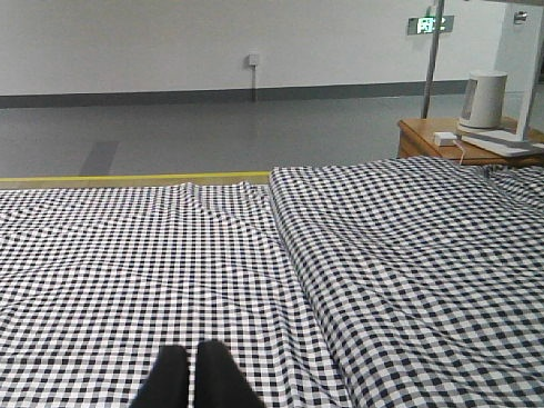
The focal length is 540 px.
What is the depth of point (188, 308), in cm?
95.5
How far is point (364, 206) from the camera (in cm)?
116.5
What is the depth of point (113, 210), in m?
1.358
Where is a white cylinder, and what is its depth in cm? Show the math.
Pixel: (482, 111)
Endpoints: (478, 128), (486, 71)
Span in pixels = sqrt((486 - 478)^2 + (128 - 71)^2) = 58 px
Actual span: about 18.1 cm
Distance from the camera = focal length * actual span / span in pixels = 540 * 18.1 / 58 = 168.5 cm
